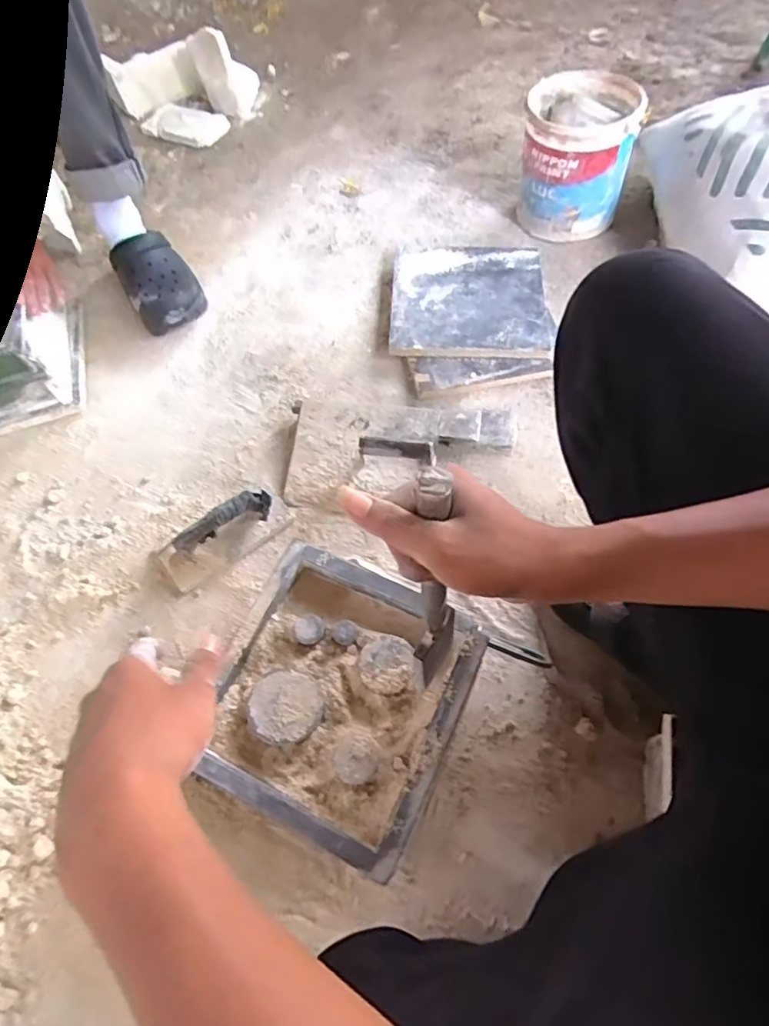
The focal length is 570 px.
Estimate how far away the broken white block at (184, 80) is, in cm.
121.3
